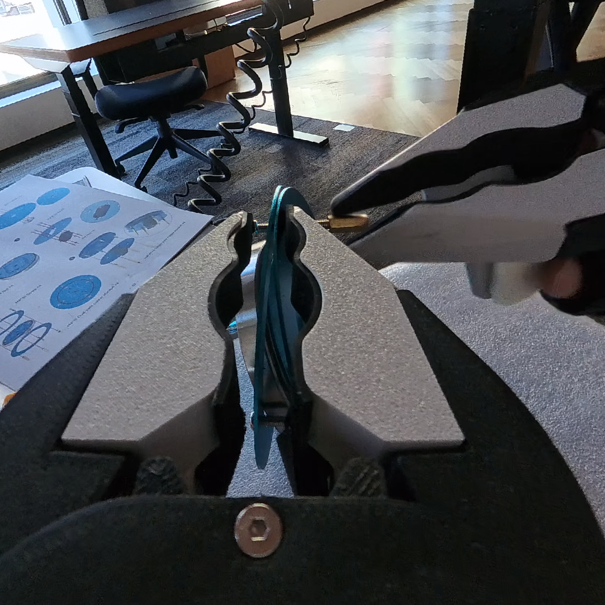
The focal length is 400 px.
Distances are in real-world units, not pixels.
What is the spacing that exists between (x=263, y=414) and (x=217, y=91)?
3451mm

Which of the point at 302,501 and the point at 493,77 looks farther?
the point at 493,77

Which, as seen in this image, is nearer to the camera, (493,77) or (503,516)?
(503,516)

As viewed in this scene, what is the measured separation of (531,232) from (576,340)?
13.5 centimetres

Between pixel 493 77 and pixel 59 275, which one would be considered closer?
pixel 59 275

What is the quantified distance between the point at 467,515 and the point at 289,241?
0.087 m

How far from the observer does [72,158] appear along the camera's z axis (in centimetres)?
238.2

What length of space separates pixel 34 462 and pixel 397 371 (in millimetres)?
62

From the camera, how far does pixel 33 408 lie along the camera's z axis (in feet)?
0.225

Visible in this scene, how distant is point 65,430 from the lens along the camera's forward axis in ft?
0.217

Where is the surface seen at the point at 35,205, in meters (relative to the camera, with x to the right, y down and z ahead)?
(-0.295, -0.107, 0.406)

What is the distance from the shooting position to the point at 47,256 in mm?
346

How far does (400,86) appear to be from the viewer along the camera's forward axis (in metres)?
2.590

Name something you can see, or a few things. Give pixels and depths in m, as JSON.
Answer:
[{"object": "blue disc assembly", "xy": [271, 316], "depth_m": 0.137}, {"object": "grey foam mat", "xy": [593, 419], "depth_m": 0.200}, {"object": "black stool", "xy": [155, 94], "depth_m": 1.648}, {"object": "brass standoff", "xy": [348, 219], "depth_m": 0.150}]

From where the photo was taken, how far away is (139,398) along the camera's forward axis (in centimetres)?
7.2

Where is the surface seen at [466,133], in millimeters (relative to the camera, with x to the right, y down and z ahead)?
(60, -63, 147)

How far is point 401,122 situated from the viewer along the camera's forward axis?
2.168 m

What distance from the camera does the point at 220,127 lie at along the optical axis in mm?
2095
